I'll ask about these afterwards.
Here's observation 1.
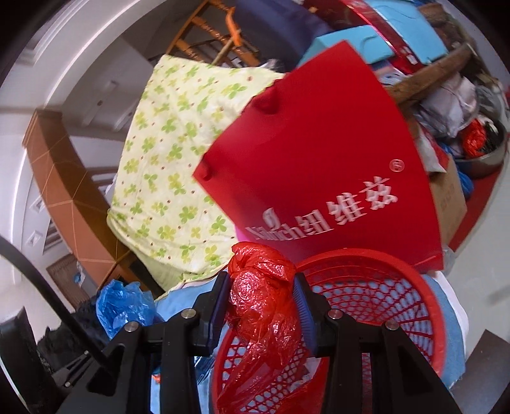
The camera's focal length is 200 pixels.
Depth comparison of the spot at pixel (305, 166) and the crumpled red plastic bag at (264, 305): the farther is the spot at pixel (305, 166).
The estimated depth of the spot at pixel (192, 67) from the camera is 31.5 inches.
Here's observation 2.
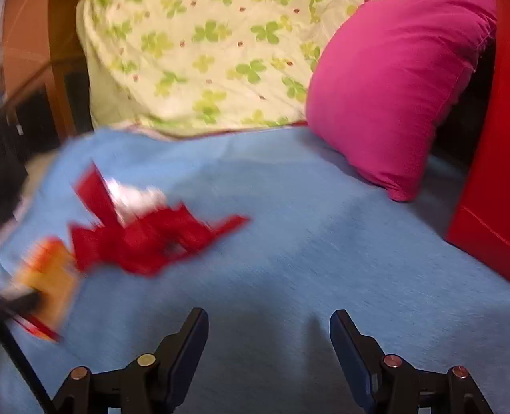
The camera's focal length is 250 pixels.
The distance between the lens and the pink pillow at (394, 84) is 8.5 inches.
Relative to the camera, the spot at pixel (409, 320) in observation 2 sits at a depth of 4.9 inches.
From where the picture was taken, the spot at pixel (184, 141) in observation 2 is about 22.5 inches away.
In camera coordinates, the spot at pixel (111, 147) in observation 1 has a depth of 102.3 inches.
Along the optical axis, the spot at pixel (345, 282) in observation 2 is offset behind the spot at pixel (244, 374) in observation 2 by 1.9 inches.
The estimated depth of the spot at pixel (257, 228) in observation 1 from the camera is 12.6 inches.
